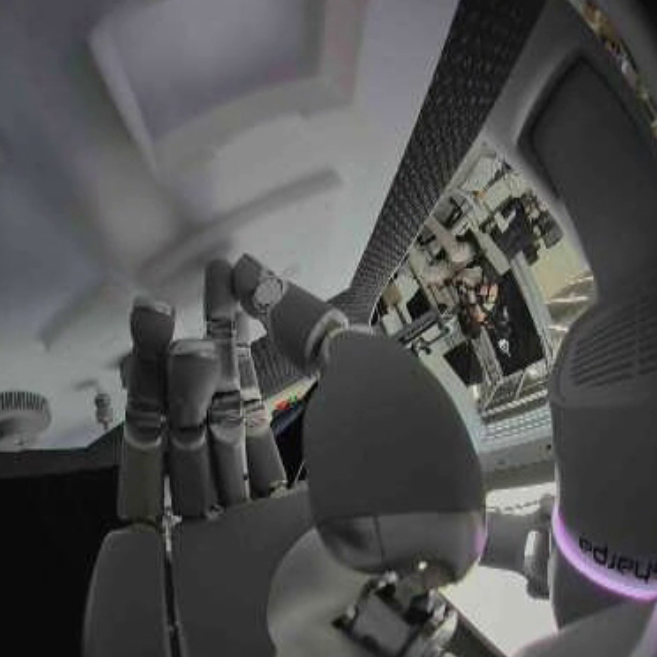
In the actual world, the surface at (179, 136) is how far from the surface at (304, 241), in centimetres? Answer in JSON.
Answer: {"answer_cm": 10.2}
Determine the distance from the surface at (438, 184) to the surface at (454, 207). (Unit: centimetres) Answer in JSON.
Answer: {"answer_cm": 226.9}
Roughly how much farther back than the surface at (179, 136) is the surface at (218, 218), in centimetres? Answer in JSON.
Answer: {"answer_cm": 3.9}
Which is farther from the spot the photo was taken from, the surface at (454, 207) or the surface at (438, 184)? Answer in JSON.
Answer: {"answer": "surface at (454, 207)"}
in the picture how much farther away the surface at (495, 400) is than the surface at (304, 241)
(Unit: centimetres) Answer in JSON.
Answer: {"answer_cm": 261.2}
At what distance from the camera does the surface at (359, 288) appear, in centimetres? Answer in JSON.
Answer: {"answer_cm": 32.5}
